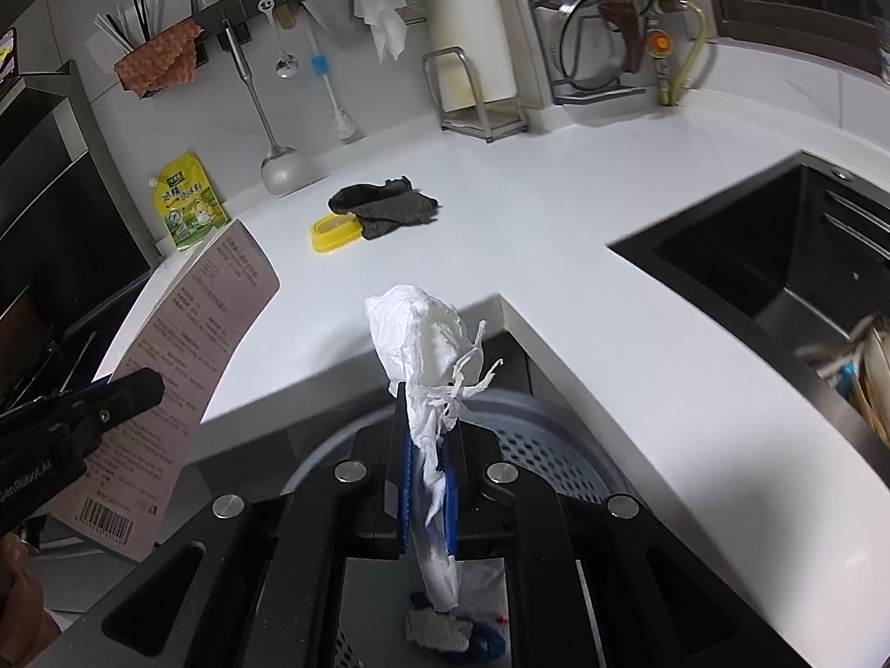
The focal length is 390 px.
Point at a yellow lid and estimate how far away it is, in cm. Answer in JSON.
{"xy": [331, 232], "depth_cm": 41.1}
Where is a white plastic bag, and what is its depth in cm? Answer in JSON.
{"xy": [426, 349], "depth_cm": 12.1}
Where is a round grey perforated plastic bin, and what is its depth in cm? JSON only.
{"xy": [541, 436], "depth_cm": 26.7}
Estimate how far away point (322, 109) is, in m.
0.679
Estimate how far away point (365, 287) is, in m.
0.332
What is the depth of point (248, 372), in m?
0.284
